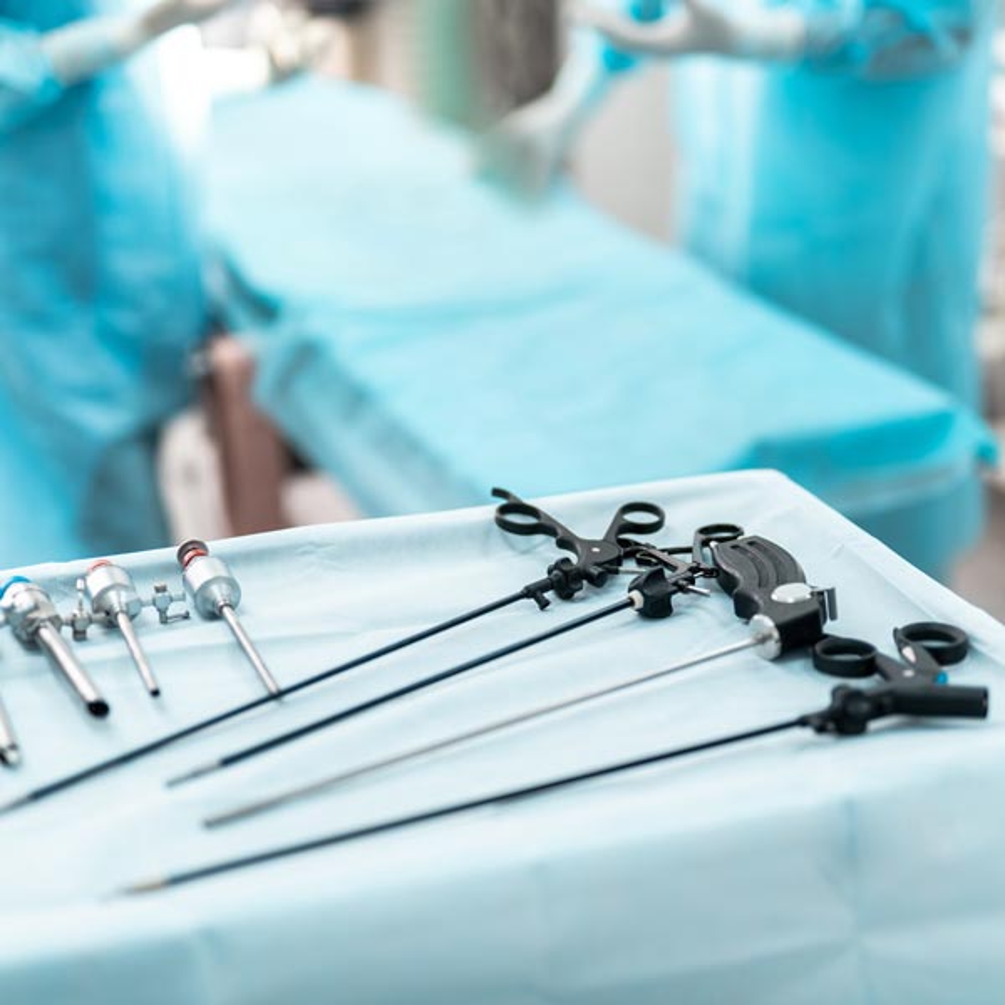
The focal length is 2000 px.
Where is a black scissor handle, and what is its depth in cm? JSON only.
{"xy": [526, 518], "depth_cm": 116.4}
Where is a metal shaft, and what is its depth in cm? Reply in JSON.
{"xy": [459, 806], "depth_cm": 89.8}
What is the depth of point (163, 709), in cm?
98.5
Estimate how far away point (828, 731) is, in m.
0.94
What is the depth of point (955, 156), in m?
2.18
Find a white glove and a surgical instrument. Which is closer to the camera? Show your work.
White glove: pixel (545, 128), depth ≈ 236.5 cm
Surgical instrument: pixel (819, 724), depth ≈ 93.7 cm
Comparison: 93.7 < 236.5
Closer to the camera: surgical instrument
